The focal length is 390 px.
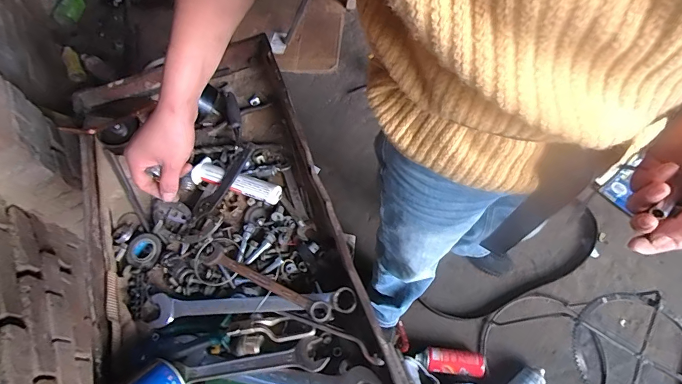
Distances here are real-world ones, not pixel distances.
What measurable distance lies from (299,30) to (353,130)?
58.6 centimetres

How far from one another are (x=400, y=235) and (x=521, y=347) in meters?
0.733

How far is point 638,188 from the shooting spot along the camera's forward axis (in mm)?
335

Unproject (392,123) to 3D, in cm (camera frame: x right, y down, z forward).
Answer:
(5.7, -7.6, 42.6)

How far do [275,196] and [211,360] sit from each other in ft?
0.794

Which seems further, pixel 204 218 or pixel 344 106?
pixel 344 106

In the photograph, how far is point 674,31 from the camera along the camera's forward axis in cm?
19.5

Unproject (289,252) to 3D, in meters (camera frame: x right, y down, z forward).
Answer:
(-0.077, 0.091, 0.582)

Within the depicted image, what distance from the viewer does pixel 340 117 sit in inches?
59.94

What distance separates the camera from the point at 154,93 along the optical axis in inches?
27.99

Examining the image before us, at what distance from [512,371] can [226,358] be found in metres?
0.904

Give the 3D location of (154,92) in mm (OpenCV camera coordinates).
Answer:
(-342, -181, 710)

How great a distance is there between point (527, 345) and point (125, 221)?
1.100 m

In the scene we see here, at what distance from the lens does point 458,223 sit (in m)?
0.566

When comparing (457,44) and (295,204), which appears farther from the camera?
(295,204)

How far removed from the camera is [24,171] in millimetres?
831

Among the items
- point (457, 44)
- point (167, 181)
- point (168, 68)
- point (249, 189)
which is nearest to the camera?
point (457, 44)

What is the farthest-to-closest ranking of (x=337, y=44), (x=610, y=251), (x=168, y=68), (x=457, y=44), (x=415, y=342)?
(x=337, y=44) > (x=610, y=251) > (x=415, y=342) > (x=168, y=68) > (x=457, y=44)

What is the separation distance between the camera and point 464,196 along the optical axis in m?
0.496

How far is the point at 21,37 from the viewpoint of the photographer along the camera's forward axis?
135.4 centimetres

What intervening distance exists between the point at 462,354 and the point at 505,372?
130 mm

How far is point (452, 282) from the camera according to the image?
4.038 feet

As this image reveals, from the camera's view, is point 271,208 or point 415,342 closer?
point 271,208
